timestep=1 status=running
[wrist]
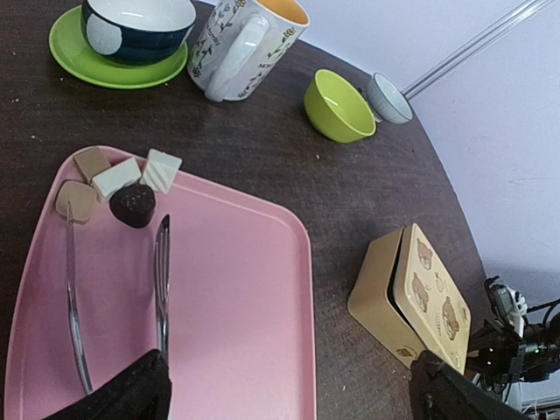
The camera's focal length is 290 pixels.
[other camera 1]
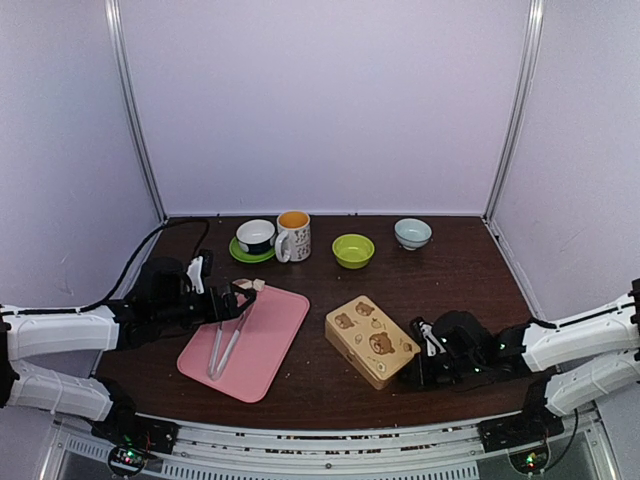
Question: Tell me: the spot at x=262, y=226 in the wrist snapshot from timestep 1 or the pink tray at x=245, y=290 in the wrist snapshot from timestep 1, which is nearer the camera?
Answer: The pink tray at x=245, y=290 in the wrist snapshot from timestep 1.

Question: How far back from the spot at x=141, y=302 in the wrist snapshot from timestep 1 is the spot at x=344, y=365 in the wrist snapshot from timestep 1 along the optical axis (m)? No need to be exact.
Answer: Approximately 0.08 m.

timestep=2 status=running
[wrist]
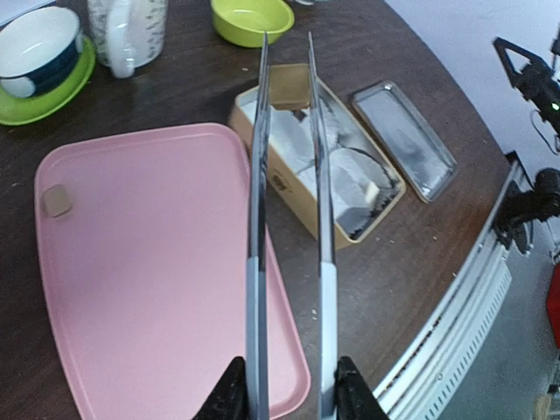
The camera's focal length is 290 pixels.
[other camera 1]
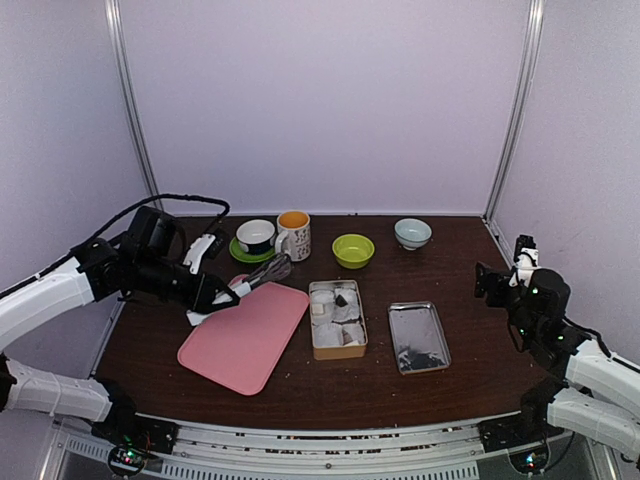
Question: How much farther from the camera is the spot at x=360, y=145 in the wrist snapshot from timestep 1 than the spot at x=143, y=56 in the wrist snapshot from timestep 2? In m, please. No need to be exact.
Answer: 0.17 m.

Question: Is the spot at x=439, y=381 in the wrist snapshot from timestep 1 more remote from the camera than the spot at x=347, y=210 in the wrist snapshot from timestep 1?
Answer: No.

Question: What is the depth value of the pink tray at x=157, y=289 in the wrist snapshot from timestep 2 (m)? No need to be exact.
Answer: Approximately 0.24 m.

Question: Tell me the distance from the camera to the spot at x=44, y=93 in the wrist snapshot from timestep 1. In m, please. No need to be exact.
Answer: Approximately 0.18 m.

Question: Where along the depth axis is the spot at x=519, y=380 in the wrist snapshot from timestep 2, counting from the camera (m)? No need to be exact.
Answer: Approximately 0.40 m.

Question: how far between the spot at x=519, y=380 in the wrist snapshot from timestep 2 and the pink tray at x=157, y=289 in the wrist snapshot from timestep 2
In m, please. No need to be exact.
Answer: Approximately 0.66 m.

